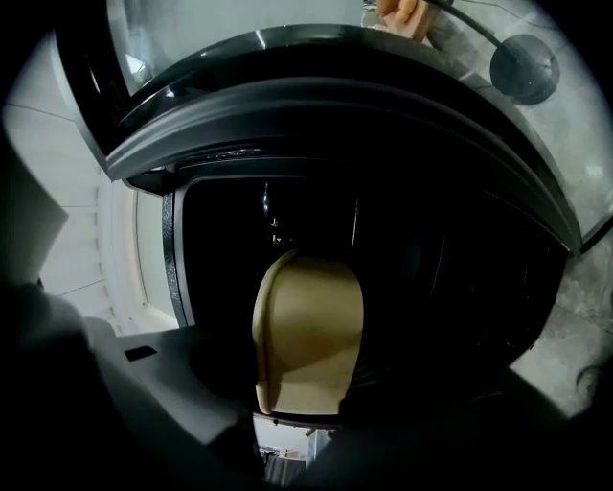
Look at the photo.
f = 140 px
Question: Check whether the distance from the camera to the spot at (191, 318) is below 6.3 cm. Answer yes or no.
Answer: No

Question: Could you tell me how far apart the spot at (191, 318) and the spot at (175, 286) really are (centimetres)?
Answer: Around 3.8 cm

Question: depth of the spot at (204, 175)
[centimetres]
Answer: Around 9.1 cm

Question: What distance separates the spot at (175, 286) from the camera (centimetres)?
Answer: Around 10.9 cm

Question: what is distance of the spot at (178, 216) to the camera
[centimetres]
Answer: Around 9.9 cm

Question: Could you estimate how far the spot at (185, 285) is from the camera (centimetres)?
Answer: Around 11.0 cm

